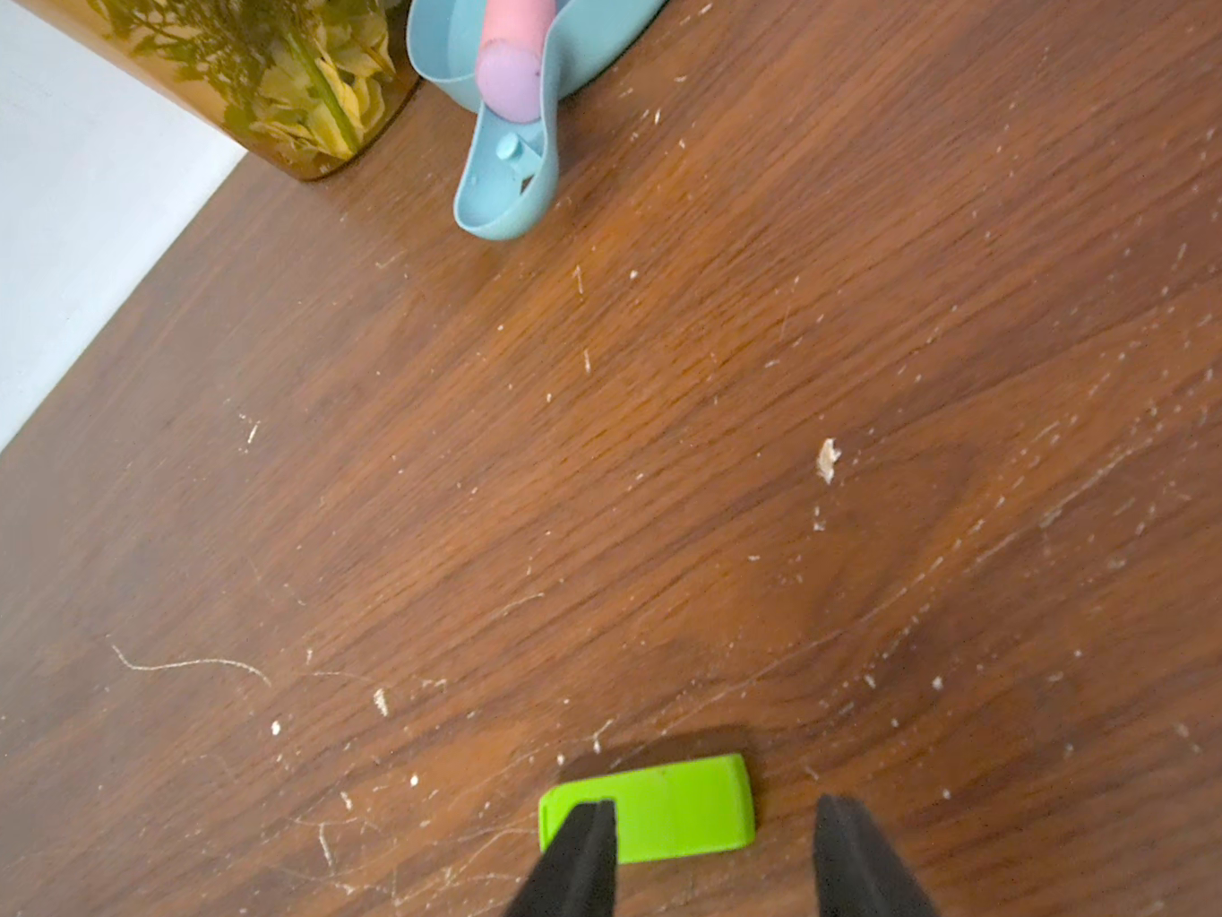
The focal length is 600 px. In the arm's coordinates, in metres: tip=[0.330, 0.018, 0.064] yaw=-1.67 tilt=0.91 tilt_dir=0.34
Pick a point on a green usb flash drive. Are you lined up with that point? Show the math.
Green usb flash drive: at (682, 807)
Spot straight below the gripper: (799, 802)
Offset right in the image ≈ -0.026 m
Offset up in the image ≈ -0.002 m
Image right, in the arm's axes = (cos(yaw), sin(yaw)) = (cos(-1.67), sin(-1.67)) = (-0.099, -0.995)
Image up, in the arm's axes = (-sin(yaw), cos(yaw)) = (0.995, -0.099)
Move = offset right × image right + offset up × image up = -0.026 × (-0.099, -0.995) + (-0.002) × (0.995, -0.099) = (0.001, 0.026) m
Target = tip + move = (0.330, 0.018) + (0.001, 0.026) = (0.331, 0.044) m
Length of the move = √(0.001² + 0.026²) = 0.026 m
Lined up (within 0.02 m)? 0.026 ≥ 0.02, so no
